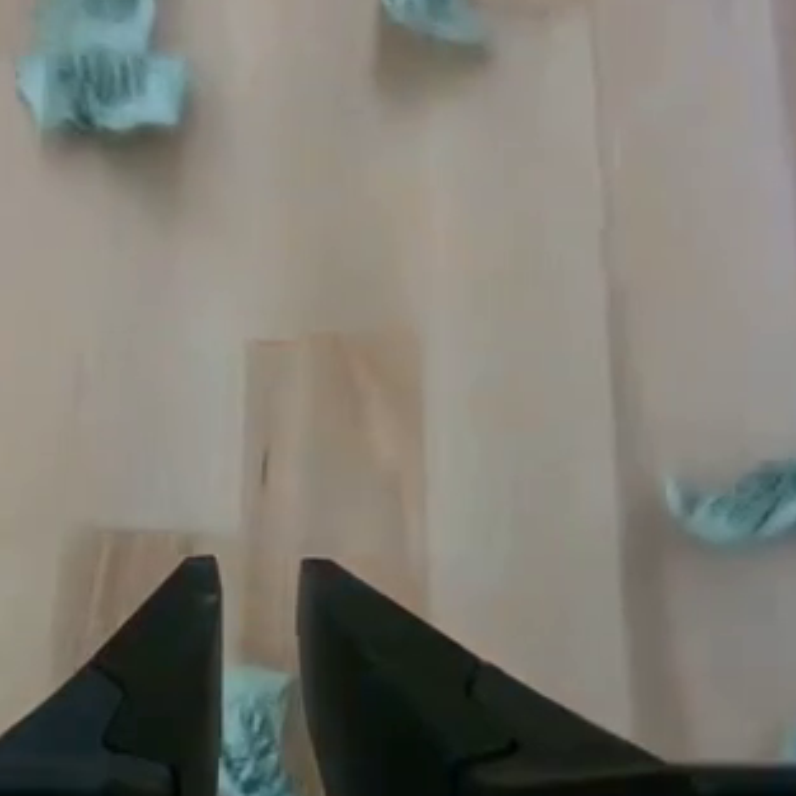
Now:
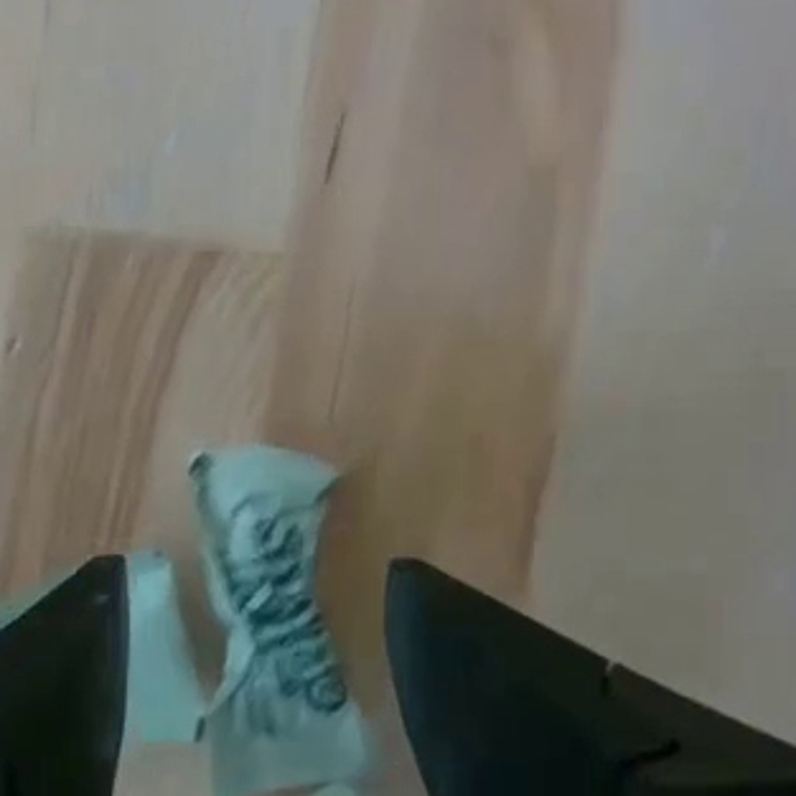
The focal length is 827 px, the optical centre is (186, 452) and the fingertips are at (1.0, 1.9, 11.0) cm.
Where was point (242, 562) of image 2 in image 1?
[234, 744]
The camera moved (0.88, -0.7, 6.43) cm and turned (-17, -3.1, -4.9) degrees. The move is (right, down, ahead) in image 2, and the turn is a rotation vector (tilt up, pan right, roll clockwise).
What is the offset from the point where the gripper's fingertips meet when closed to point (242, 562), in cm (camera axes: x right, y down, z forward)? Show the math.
In image 1: (234, 744)
Lens distortion: small
Without the rotation = (234, 744) rotated by (17, 3.1, 4.9) degrees = (262, 493)
Shift in y = 493 - 562 = -69 px
Pixels from centre = 493 - 452 = 41 px
Depth = (focal length * move down - pixels from centre * move ahead) / shift = (827 * (-0.7) - 41 * 6.43) / (-69) = (-578.9 - 263.63) / (-69) = -842.53 / (-69) = 12.2 cm
Right of the camera = (x - centre x) * depth / focal length = (242 - 186) * 12.2 / 827 = 0.8 cm
Down from the camera = (y - centre y) * depth / focal length = (562 - 452) * 12.2 / 827 = 1.6 cm
Offset = (right, down, depth) - fingertips = (0.8, 1.6, 12.2) - (1.0, 1.9, 11.0) = (-0.2, -0.3, 1.2) cm
If I closed now, would that point be between the fingertips? maybe
